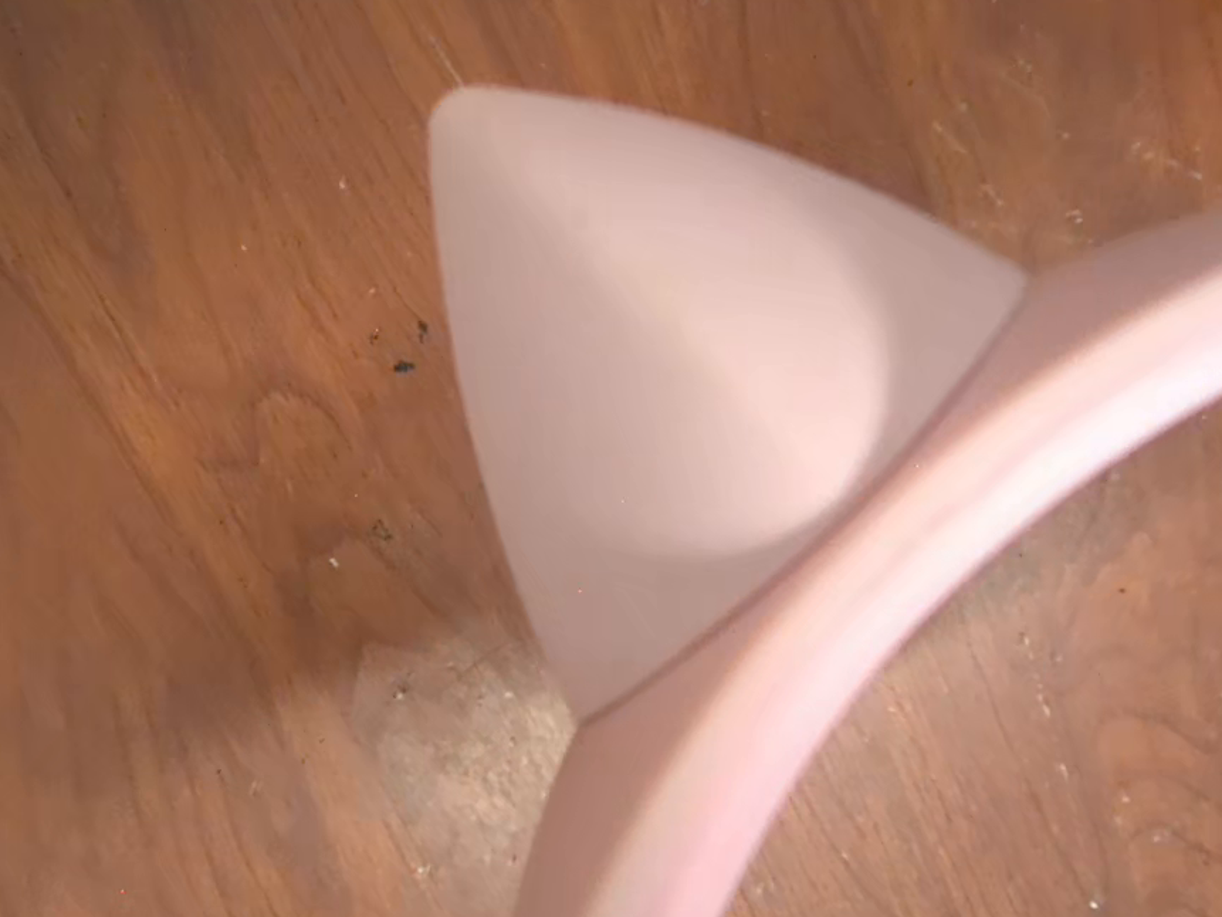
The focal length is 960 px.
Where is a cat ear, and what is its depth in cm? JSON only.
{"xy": [723, 324], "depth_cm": 6.7}
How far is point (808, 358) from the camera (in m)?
0.066
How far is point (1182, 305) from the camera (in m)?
0.061
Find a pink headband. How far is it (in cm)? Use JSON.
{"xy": [779, 406], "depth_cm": 6.5}
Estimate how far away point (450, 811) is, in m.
0.228
